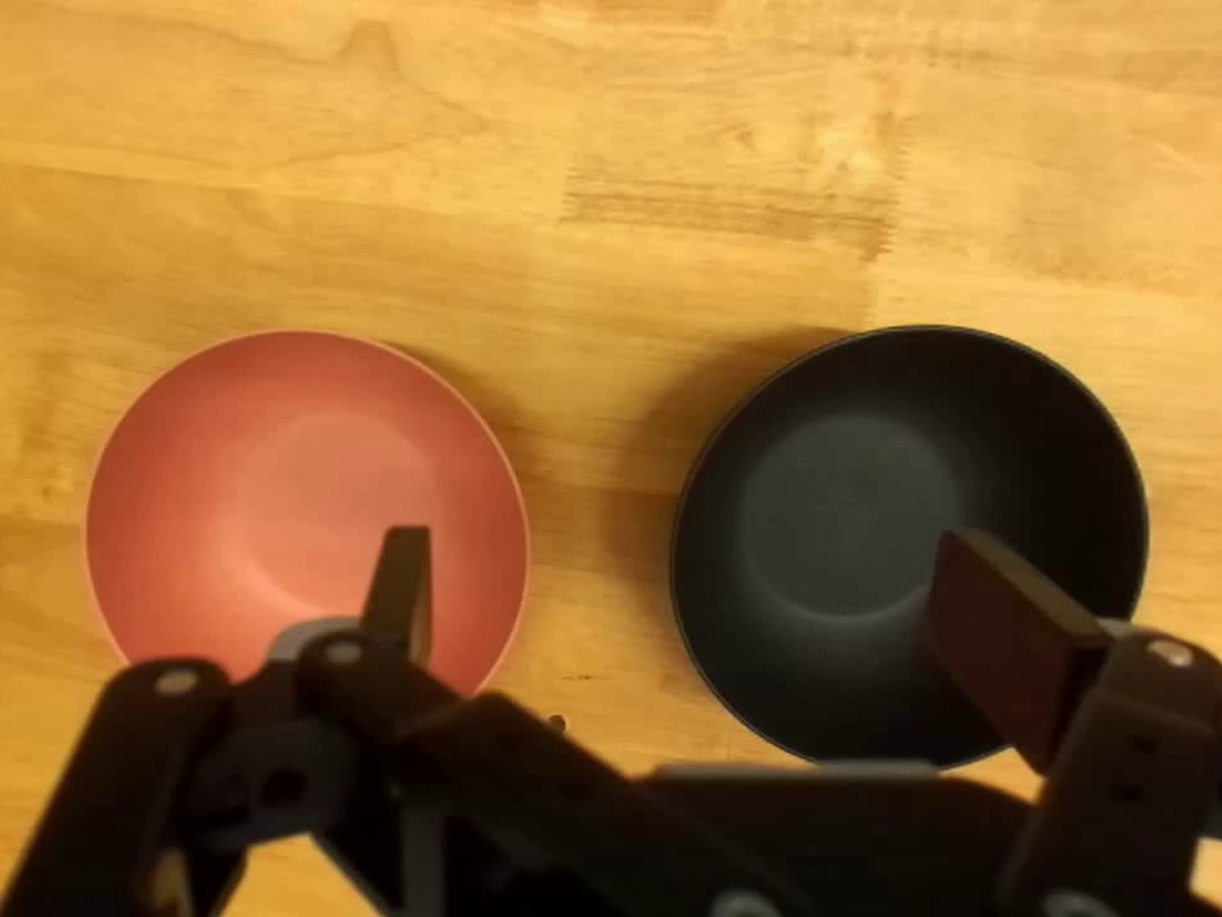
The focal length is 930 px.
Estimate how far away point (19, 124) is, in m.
0.387
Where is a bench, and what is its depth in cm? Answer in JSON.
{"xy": [399, 192], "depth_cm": 38.6}
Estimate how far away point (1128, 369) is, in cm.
38.7
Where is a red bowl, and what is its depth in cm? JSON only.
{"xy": [287, 478], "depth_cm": 41.2}
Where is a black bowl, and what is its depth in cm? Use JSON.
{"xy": [852, 510], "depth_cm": 40.2}
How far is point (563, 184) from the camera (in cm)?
38.3
